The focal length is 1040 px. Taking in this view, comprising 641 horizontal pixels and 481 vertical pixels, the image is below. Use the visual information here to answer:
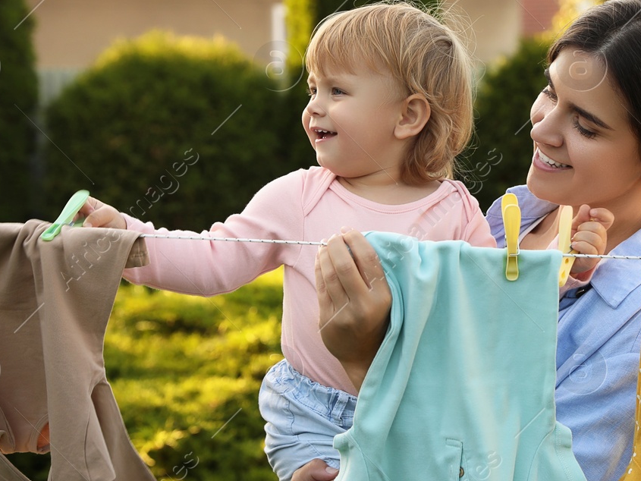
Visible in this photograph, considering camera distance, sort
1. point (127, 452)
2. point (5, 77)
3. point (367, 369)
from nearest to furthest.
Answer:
point (367, 369) < point (127, 452) < point (5, 77)

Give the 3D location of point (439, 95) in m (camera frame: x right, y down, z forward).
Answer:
(0.26, -0.31, 2.24)

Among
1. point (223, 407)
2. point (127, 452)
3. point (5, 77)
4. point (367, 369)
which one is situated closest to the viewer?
point (367, 369)

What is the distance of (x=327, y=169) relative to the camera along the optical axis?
88.3 inches

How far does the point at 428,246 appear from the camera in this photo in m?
1.79

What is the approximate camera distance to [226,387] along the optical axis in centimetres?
454

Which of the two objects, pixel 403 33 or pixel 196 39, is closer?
pixel 403 33

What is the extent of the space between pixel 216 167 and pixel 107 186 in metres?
0.88

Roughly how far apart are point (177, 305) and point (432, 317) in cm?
396

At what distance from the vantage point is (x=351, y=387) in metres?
2.08

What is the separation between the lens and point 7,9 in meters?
8.63

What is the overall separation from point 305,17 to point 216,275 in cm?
657

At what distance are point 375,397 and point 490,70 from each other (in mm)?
6899

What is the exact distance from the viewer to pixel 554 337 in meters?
1.76

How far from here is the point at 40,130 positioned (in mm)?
9044

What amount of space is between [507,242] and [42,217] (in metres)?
7.98

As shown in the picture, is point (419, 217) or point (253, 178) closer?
point (419, 217)

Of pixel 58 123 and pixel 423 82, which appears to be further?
pixel 58 123

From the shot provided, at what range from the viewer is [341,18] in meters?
2.20

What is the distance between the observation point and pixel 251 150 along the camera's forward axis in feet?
28.6

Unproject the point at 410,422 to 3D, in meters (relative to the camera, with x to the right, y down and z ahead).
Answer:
(0.15, 0.31, 1.79)

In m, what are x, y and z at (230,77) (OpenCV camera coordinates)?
(-0.75, -1.37, 8.85)

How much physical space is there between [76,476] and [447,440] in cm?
69
